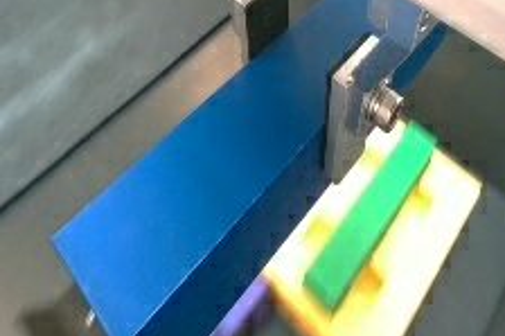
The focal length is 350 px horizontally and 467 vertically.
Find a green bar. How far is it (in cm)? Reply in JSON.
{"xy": [357, 235], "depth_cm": 36.0}
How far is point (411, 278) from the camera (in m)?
0.370
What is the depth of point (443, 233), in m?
0.391
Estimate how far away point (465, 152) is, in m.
0.477
